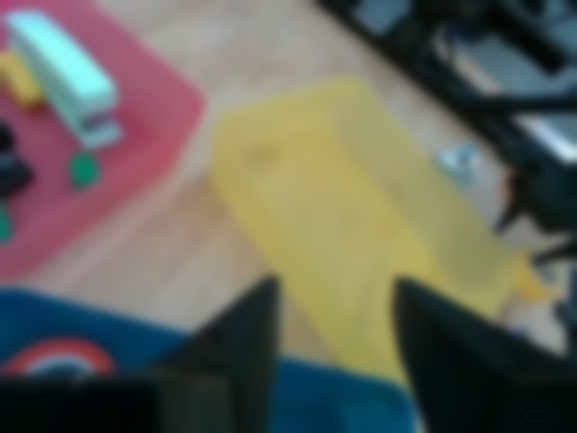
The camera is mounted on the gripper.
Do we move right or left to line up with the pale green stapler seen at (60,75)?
left
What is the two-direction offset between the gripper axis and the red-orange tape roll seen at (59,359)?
left by 14.6cm, then down by 9.4cm
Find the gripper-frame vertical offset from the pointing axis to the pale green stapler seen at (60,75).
up by 5.9cm
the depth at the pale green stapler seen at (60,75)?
27.9cm
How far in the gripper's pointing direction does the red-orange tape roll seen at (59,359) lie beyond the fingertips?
8.3cm
